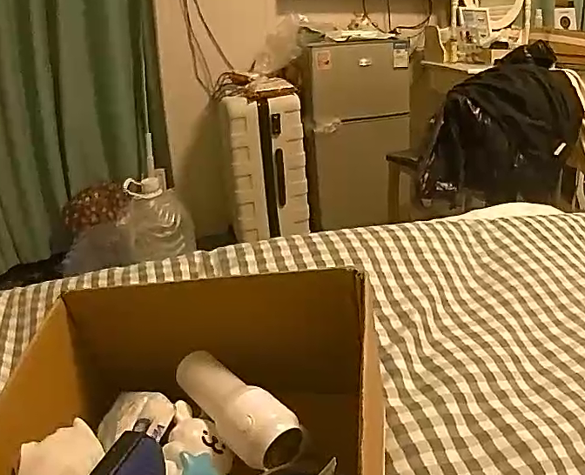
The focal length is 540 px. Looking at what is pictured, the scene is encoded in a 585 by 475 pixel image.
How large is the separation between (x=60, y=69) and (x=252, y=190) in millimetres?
982

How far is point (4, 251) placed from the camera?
2069mm

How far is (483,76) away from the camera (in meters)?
1.309

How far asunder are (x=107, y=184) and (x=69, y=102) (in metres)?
0.391

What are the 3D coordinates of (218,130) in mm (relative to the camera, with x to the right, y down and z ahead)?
(-311, -437, 2172)

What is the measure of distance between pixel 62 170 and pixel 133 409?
2.073 metres

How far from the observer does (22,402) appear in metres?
0.281

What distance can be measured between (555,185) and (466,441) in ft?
3.843

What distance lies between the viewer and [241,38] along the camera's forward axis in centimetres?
206.5

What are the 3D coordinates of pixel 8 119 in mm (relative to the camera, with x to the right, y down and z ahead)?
(-1179, -498, 1958)

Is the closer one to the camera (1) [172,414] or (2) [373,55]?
(1) [172,414]

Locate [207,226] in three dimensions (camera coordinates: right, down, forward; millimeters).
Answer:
(-367, -50, 2308)

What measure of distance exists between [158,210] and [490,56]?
145.5cm

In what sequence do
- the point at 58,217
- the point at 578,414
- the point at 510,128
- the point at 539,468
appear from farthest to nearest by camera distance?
1. the point at 58,217
2. the point at 510,128
3. the point at 578,414
4. the point at 539,468

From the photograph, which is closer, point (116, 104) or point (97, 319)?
point (97, 319)

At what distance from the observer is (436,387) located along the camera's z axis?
14.92 inches

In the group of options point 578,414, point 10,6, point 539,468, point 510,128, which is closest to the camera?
point 539,468

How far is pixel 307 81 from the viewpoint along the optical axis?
6.134ft

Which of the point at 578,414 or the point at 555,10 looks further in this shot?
the point at 555,10

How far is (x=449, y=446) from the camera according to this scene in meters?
0.325

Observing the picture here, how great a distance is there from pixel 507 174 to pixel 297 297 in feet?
3.637

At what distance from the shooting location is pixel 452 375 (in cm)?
39.0

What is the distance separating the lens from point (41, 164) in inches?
82.57
